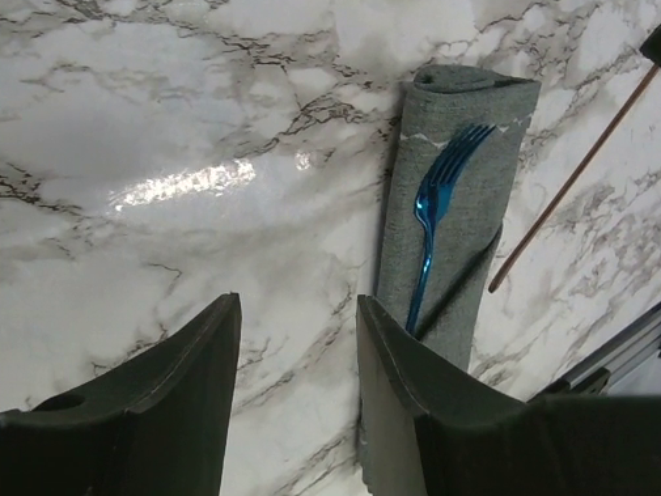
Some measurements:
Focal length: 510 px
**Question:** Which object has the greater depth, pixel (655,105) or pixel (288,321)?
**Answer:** pixel (655,105)

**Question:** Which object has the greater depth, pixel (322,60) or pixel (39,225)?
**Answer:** pixel (322,60)

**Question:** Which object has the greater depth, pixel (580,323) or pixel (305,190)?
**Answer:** pixel (580,323)

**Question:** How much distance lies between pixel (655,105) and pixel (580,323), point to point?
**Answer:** approx. 218 mm

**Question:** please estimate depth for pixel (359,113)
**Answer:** approx. 234 mm

